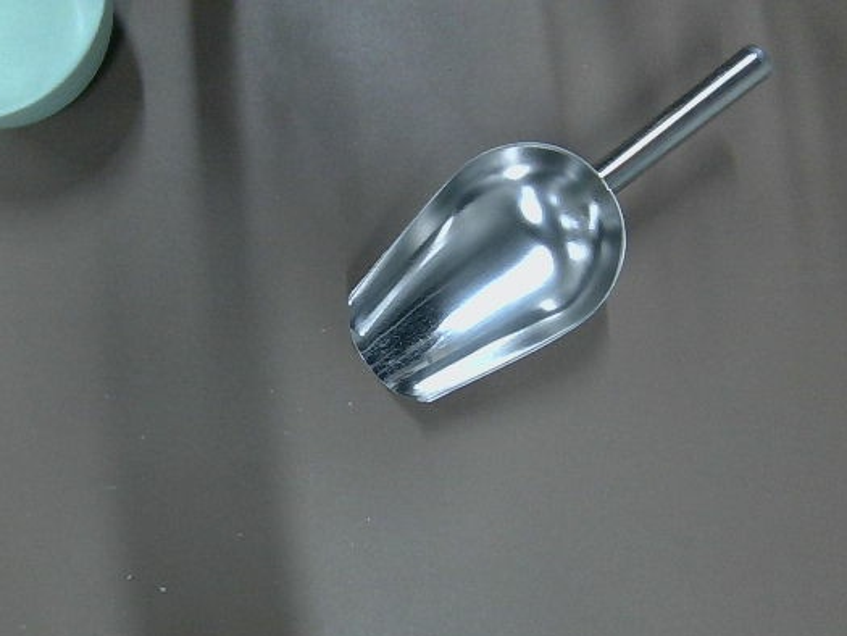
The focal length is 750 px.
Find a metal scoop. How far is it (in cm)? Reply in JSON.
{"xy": [492, 273], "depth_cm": 37.9}
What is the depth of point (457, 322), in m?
0.382
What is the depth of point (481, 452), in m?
0.405
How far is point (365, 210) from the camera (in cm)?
41.1
